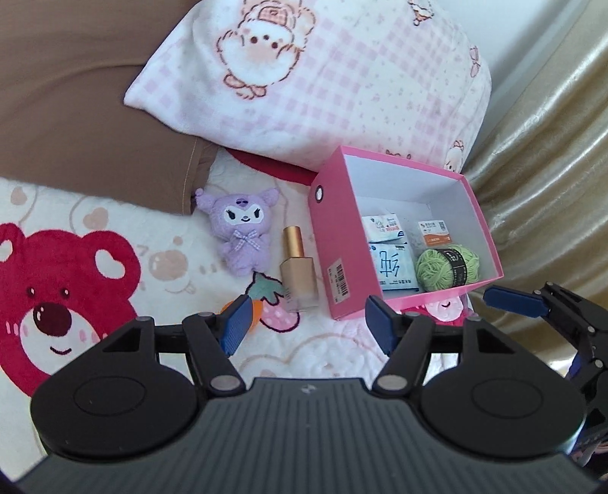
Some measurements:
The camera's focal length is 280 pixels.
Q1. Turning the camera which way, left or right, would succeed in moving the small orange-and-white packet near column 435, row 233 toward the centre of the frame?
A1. right

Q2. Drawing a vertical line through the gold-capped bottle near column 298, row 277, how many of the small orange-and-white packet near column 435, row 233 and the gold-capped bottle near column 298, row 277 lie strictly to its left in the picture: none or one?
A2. none

